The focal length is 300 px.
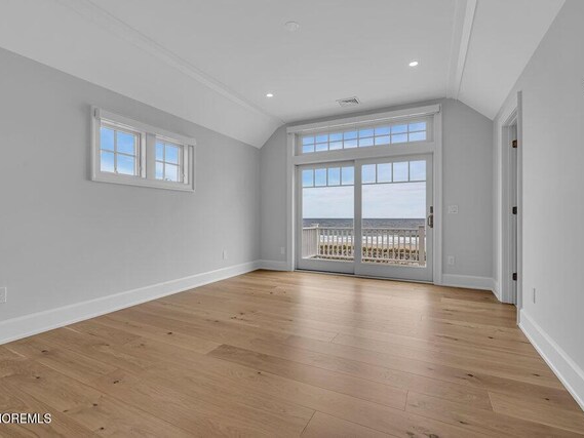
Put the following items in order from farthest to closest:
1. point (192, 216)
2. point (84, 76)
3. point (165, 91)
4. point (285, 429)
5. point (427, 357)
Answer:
point (192, 216)
point (165, 91)
point (84, 76)
point (427, 357)
point (285, 429)

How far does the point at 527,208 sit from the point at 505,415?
5.85 feet

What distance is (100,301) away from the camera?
9.62ft

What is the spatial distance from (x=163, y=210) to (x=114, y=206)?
0.66 metres

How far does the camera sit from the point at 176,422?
139 cm

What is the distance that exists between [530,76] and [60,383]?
13.3 ft

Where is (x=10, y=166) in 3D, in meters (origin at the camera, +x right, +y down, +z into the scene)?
(-2.25, -0.42, 2.28)

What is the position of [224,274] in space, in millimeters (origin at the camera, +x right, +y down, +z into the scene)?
(-1094, 887, 4742)

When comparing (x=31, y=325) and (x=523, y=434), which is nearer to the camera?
(x=523, y=434)

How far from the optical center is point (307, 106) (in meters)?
4.57

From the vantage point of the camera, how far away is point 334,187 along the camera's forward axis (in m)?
5.21

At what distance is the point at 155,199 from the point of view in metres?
3.59

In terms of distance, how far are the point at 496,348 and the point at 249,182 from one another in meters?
4.15

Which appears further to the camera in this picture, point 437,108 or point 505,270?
point 437,108

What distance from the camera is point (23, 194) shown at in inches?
92.6

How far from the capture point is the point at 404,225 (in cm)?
472

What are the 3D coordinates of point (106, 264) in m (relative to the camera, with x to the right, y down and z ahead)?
(-1.93, 0.47, 3.01)

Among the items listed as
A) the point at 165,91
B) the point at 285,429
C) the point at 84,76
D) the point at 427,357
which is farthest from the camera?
the point at 165,91

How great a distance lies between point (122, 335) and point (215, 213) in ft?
7.86

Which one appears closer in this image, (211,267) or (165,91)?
(165,91)

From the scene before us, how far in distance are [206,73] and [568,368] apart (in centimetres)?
401

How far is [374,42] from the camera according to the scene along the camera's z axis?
2.92 meters

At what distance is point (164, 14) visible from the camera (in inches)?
95.4
